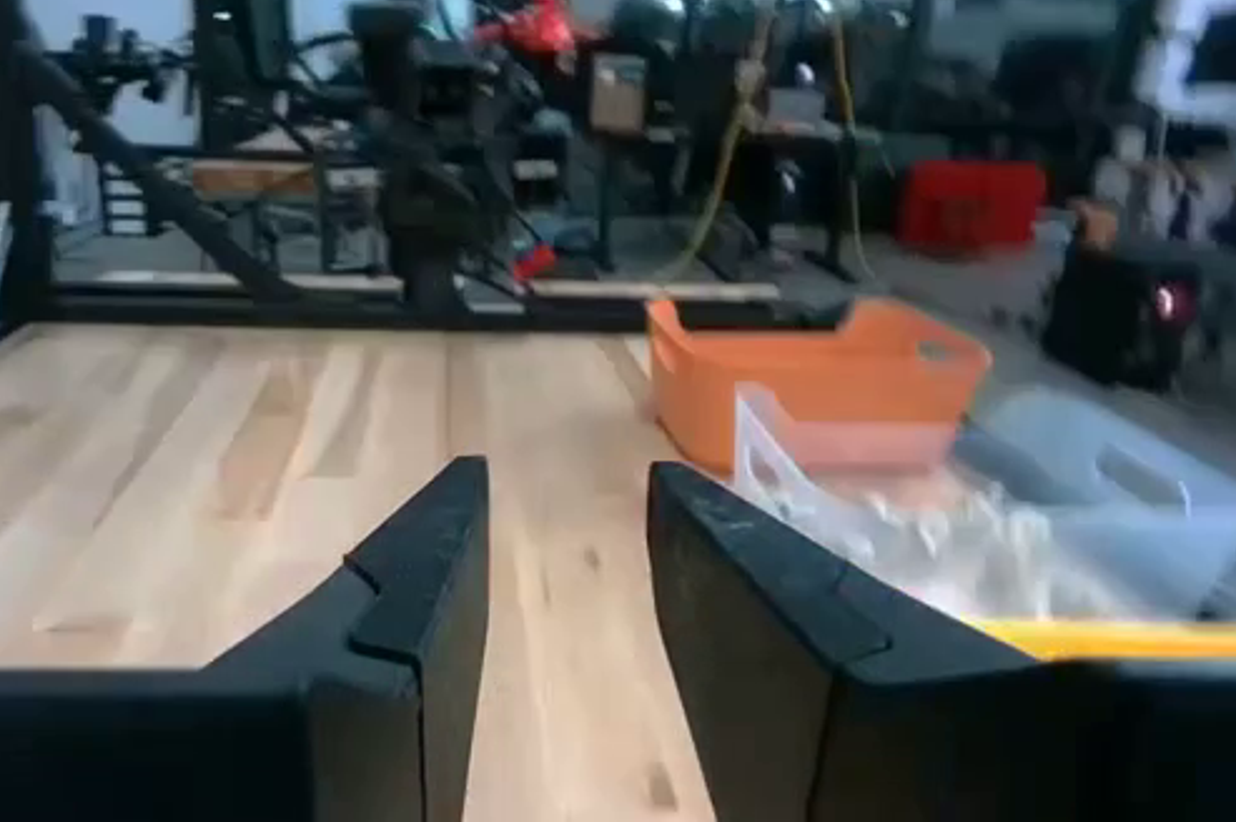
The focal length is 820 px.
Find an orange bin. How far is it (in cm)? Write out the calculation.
Pixel: (878, 379)
Opposite edges: (653, 387), (976, 383)
Size in pixels = sqrt((976 - 653)^2 + (387 - 383)^2) = 323 px
Actual size ≈ 19.6 cm
Depth = focal length * actual size / size in pixels = 820 * 19.6 / 323 = 49.8 cm
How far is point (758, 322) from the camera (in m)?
0.793
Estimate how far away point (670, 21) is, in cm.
413.3
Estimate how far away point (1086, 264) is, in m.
3.218
